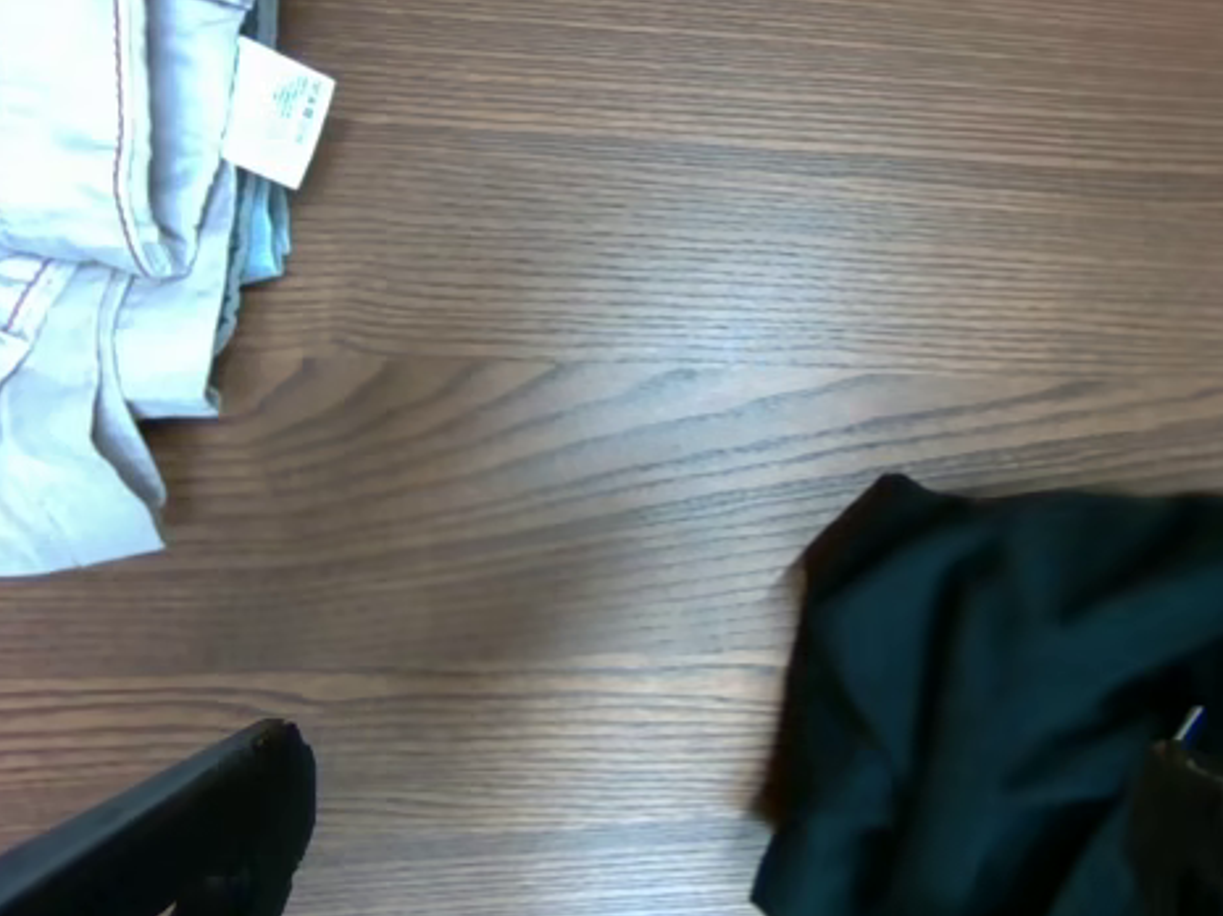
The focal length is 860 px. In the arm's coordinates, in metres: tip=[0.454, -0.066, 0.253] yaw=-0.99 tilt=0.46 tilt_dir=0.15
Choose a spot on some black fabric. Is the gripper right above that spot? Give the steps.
Black fabric: at (1029, 622)
Where the gripper would land: (595, 524)
Gap right in the picture ≈ 0.163 m
Gap up in the picture ≈ -0.034 m
Picture right, in the arm's axes = (cos(yaw), sin(yaw)) = (cos(-0.99), sin(-0.99)) = (0.549, -0.836)
Picture up, in the arm's axes = (-sin(yaw), cos(yaw)) = (0.836, 0.549)
Move = gap right · picture right + gap up · picture up = 0.163 · (0.549, -0.836) + (-0.034) · (0.836, 0.549) = (0.061, -0.155) m
Goal = tip + move = (0.454, -0.066) + (0.061, -0.155) = (0.515, -0.221) m
Length of the move = √(0.061² + (-0.155)²) = 0.167 m
Lined up (within 0.02 m)? 0.167 ≥ 0.02, so no
